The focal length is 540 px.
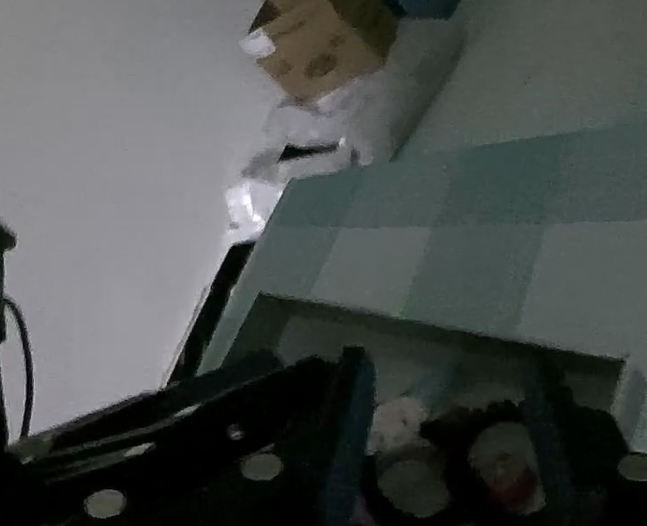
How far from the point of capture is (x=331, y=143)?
1.152 meters

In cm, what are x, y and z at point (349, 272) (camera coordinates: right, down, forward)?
(1.5, 0.6, 31.6)

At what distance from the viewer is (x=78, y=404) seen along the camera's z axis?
0.971 metres

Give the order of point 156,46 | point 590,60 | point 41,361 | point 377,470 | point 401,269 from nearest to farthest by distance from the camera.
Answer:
point 377,470
point 401,269
point 590,60
point 41,361
point 156,46

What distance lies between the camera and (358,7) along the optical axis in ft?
3.337

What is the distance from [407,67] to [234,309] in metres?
0.837

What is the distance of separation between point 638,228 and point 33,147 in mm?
1000

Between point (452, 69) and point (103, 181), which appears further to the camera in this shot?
point (452, 69)

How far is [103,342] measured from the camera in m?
1.009

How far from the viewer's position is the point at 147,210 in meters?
1.060

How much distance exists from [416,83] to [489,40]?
0.212 m

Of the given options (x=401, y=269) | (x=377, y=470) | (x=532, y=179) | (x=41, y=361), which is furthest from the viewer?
(x=41, y=361)

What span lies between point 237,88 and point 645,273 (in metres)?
1.101

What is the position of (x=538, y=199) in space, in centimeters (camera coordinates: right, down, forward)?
(10.6, -3.1, 24.9)

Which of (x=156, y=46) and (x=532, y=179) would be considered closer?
(x=532, y=179)

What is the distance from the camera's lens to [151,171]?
1059mm

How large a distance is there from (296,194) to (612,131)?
232 millimetres

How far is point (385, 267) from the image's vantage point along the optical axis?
0.297m

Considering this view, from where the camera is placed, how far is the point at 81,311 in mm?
978

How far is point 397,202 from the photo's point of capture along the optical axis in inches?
12.62

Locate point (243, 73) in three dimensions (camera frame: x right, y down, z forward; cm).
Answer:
(-19.8, -42.4, 117.0)

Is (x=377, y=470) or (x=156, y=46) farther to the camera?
(x=156, y=46)

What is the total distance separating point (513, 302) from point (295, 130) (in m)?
1.007
